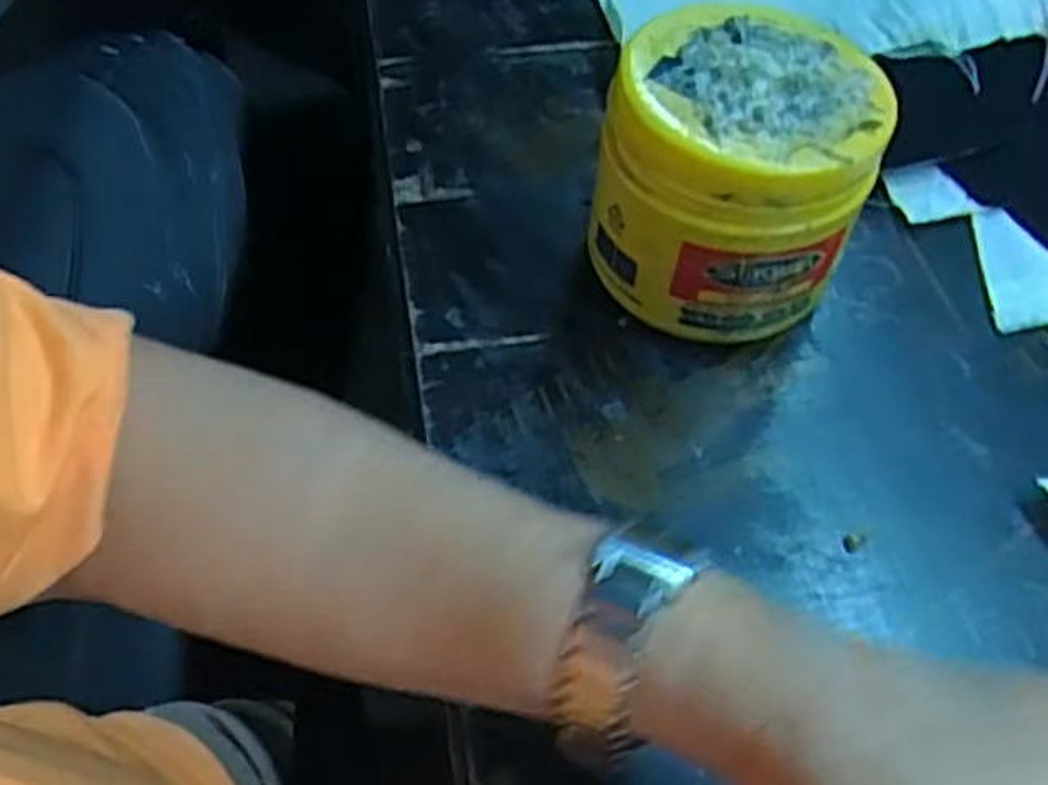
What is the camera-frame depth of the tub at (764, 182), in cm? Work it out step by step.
Edge pixels: (729, 1), (729, 344)
Physical size parallel to the image plane ~ 12.4 cm
Size in pixels = 344 - 1 = 343 px
Focal length ~ 990 px
Depth = focal length * physical size / size in pixels = 990 * 12.4 / 343 = 35.8 cm
